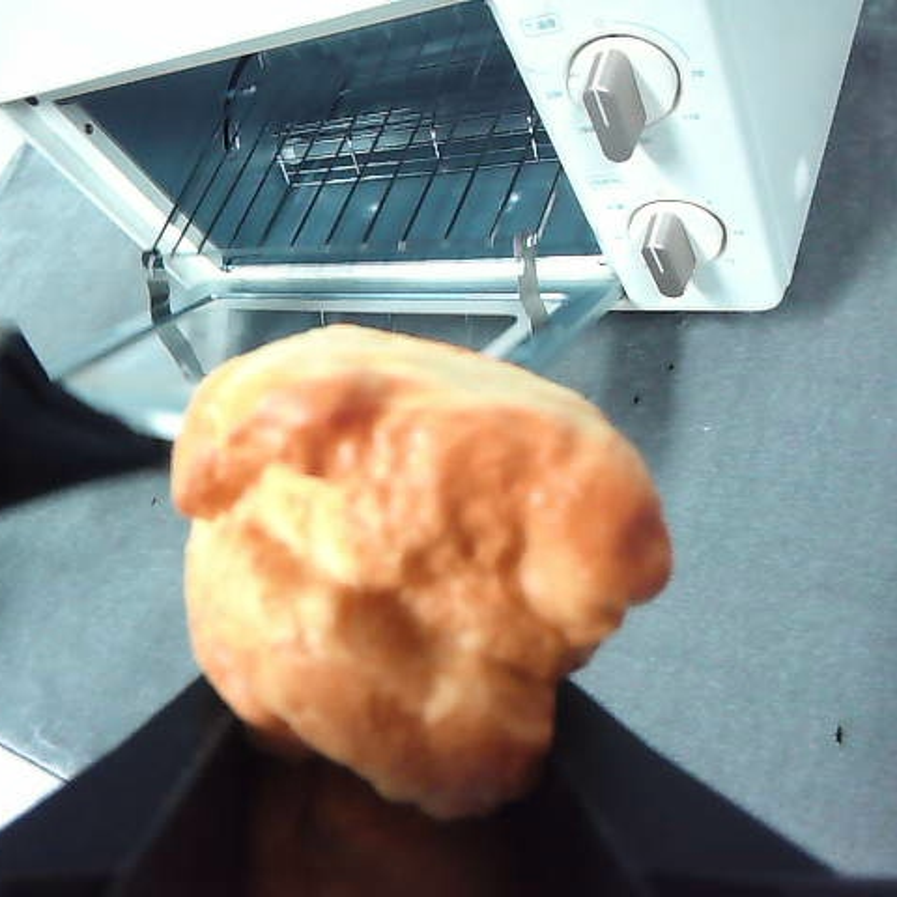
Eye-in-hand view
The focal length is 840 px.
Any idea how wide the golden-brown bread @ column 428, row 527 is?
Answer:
Probably around 5 centimeters.
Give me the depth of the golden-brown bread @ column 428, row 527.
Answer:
Around 8 centimeters.
